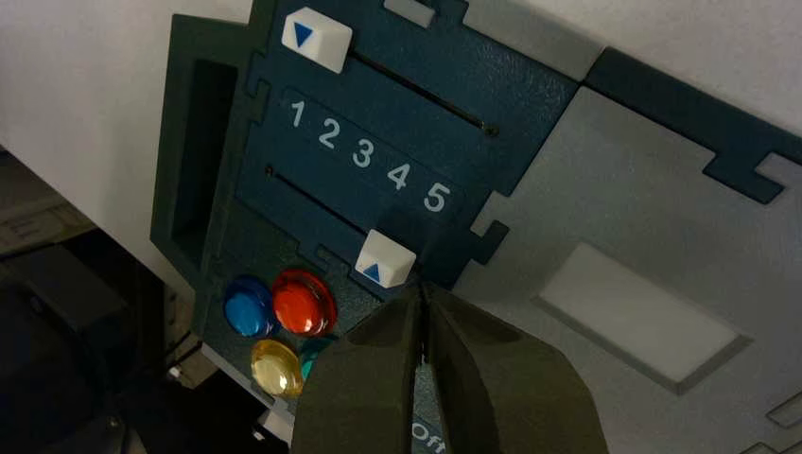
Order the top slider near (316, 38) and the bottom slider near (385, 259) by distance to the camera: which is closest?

top slider

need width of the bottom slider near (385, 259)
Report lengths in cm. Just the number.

1.9

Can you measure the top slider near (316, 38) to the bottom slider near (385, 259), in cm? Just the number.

7.3

